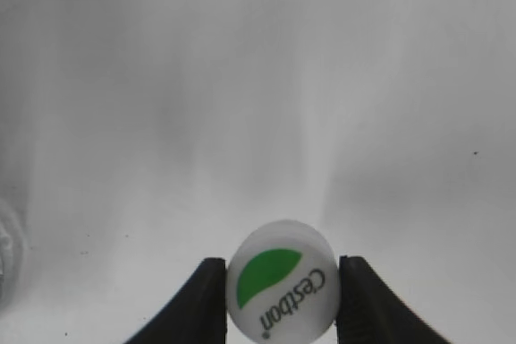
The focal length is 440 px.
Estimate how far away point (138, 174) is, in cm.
15.8
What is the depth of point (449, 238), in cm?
15.1
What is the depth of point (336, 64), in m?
0.146
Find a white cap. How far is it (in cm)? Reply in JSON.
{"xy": [282, 283], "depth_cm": 10.7}
